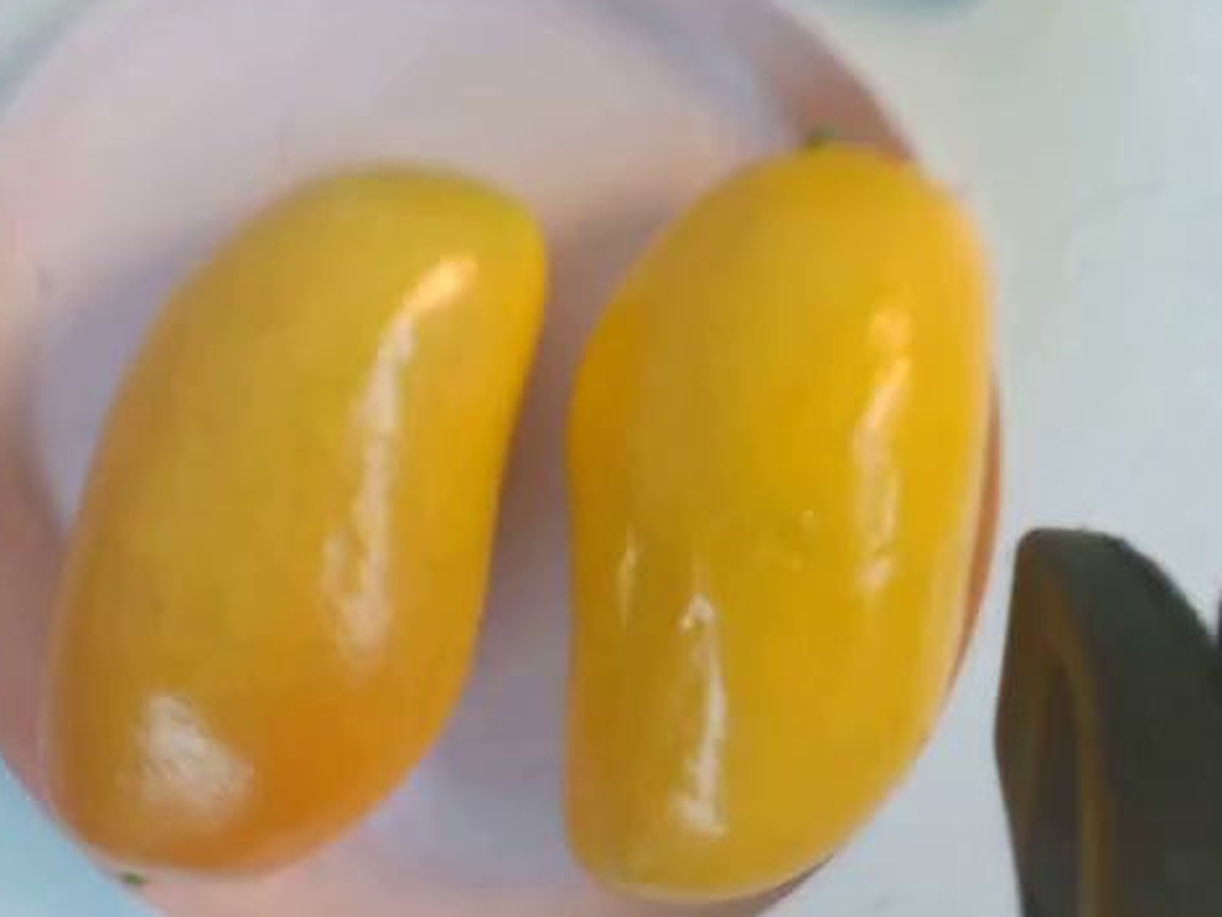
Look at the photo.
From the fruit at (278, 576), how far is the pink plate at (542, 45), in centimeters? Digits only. 10.2
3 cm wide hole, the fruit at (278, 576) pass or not No
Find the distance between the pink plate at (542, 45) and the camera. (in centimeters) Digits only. 27.2
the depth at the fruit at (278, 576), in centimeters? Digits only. 23.4
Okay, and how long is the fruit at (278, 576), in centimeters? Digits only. 11.0
